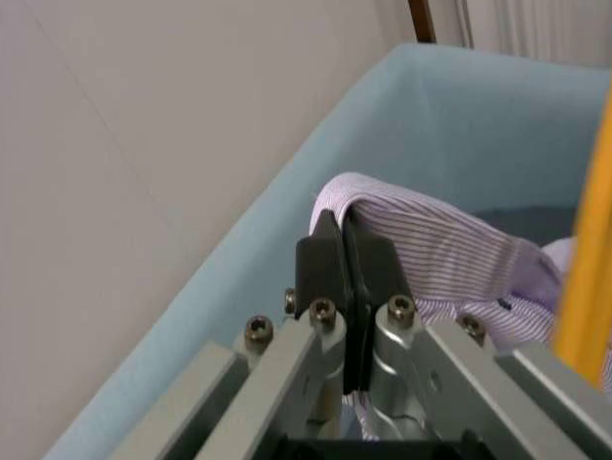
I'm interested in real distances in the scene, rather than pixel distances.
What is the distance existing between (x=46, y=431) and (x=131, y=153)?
1.337 ft

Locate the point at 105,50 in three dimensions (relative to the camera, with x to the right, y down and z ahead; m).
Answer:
(-0.357, -0.240, 0.566)

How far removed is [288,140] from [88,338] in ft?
1.704

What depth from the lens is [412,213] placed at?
155 millimetres

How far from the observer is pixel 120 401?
0.491m

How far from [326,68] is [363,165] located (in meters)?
0.251

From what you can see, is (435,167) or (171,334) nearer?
(171,334)

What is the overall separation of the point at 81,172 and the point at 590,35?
1.301m

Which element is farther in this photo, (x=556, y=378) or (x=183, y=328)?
(x=183, y=328)

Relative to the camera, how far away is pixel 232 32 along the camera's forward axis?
0.679 meters

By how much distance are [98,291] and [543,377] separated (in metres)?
0.684

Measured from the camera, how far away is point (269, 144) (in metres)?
0.758

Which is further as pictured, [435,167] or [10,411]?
[435,167]

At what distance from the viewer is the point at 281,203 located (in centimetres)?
61.8

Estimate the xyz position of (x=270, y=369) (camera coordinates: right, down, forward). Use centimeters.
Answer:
(-0.8, 2.4, 7.2)

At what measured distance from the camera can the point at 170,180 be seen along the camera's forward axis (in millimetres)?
646

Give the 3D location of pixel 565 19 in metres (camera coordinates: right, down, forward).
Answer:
(0.744, -0.453, 0.907)

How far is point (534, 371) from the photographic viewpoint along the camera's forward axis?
0.231 feet

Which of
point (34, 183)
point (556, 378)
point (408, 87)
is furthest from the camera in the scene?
point (408, 87)

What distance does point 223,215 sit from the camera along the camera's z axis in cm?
72.1

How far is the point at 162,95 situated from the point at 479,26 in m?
0.963

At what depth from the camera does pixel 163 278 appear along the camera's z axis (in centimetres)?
66.1

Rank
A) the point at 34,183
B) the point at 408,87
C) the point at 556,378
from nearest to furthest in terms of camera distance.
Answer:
the point at 556,378 < the point at 34,183 < the point at 408,87
